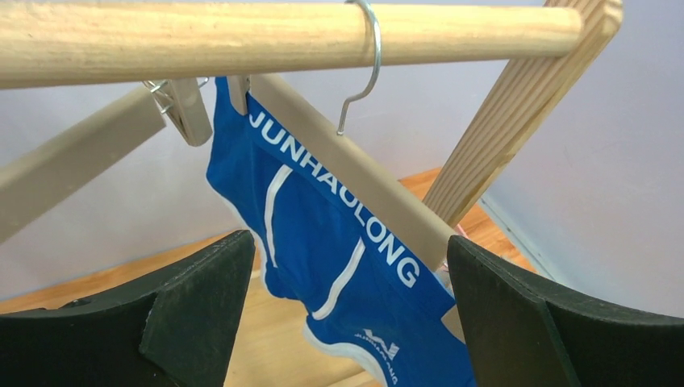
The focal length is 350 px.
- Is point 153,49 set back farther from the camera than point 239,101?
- no
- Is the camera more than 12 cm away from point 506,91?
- yes
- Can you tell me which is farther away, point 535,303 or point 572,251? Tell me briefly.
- Point 572,251 lies farther out.
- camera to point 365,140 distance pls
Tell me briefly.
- Point 365,140 sits about 71.8 cm away.
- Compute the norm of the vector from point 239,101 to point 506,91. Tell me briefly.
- 21.3 cm or so.
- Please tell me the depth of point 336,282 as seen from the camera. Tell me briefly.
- About 29.5 cm from the camera.
